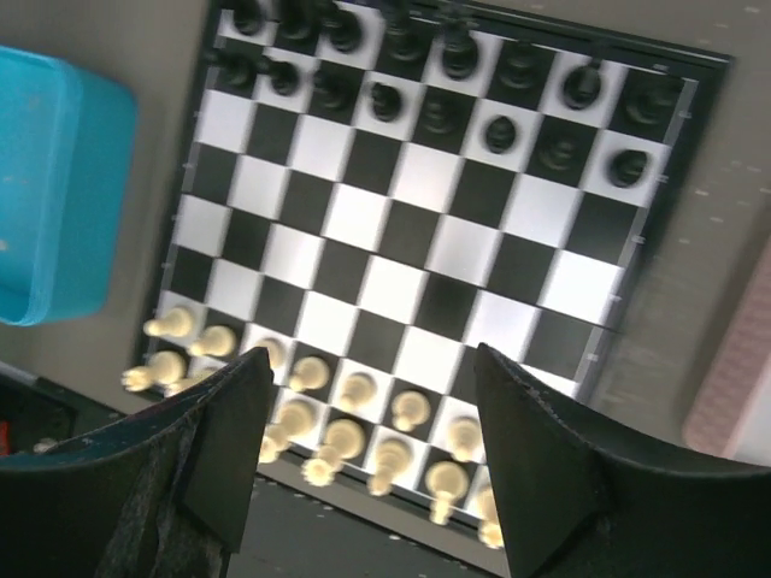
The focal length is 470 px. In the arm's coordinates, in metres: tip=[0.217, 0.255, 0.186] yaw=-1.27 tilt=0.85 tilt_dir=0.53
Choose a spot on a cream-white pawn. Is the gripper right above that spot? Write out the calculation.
Cream-white pawn: at (343, 438)
Spot straight below the gripper: (435, 313)
Offset right in the picture: about -0.057 m
Offset up in the picture: about -0.082 m
Picture right, in the arm's axes = (cos(yaw), sin(yaw)) = (cos(-1.27), sin(-1.27)) = (0.296, -0.955)
Picture up, in the arm's axes = (-sin(yaw), cos(yaw)) = (0.955, 0.296)
Move = offset right * picture right + offset up * picture up = -0.057 * (0.296, -0.955) + (-0.082) * (0.955, 0.296) = (-0.095, 0.030) m
New position = tip + move = (0.217, 0.255) + (-0.095, 0.030) = (0.122, 0.285) m
Length of the move = sqrt((-0.095)^2 + 0.030^2) = 0.100 m
Lined up (within 0.02 m)? 0.100 >= 0.02, so no
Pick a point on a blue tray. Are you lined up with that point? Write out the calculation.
Blue tray: at (68, 119)
Spot straight below the gripper: (435, 313)
Offset right in the picture: about -0.237 m
Offset up in the picture: about 0.123 m
Picture right, in the arm's axes = (cos(yaw), sin(yaw)) = (cos(-1.27), sin(-1.27)) = (0.296, -0.955)
Picture up, in the arm's axes = (-sin(yaw), cos(yaw)) = (0.955, 0.296)
Move = offset right * picture right + offset up * picture up = -0.237 * (0.296, -0.955) + 0.123 * (0.955, 0.296) = (0.047, 0.263) m
New position = tip + move = (0.217, 0.255) + (0.047, 0.263) = (0.264, 0.518) m
Length of the move = sqrt(0.047^2 + 0.263^2) = 0.267 m
Lined up (within 0.02 m)? 0.267 >= 0.02, so no
